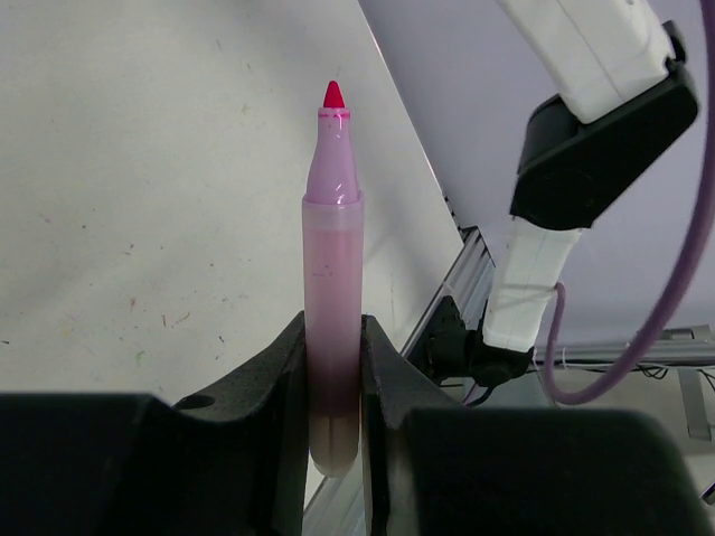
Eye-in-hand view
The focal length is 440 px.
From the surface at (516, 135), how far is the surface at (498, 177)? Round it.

0.08 m.

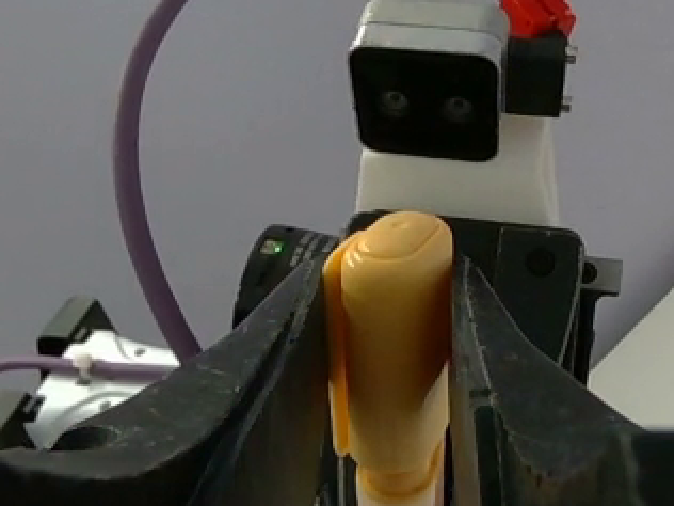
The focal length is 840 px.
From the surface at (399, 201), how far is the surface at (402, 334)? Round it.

0.12 m.

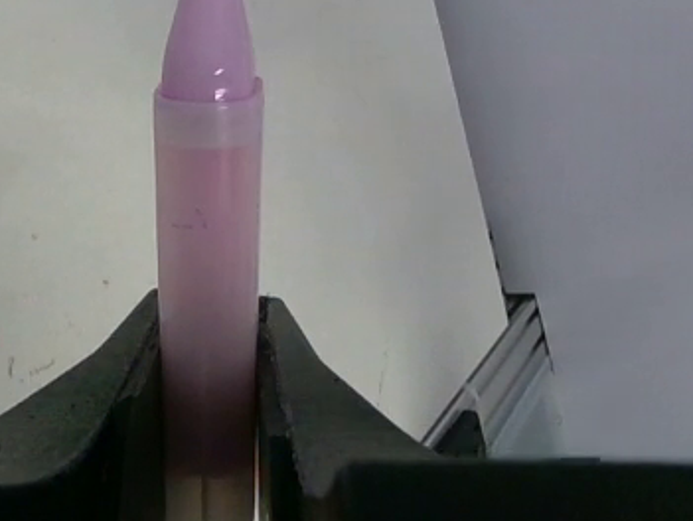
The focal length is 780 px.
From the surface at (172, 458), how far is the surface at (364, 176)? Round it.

0.46 m.

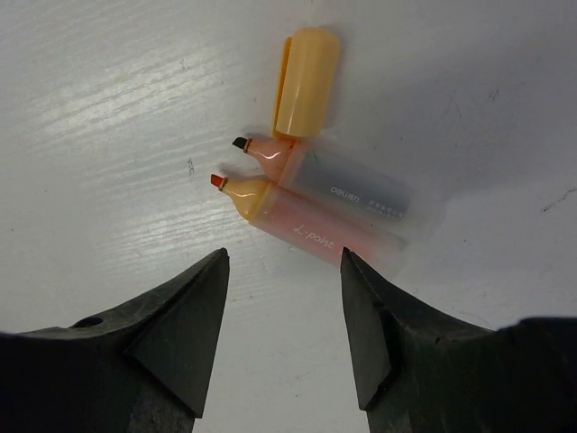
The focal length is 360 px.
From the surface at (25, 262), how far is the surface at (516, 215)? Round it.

0.27 m.

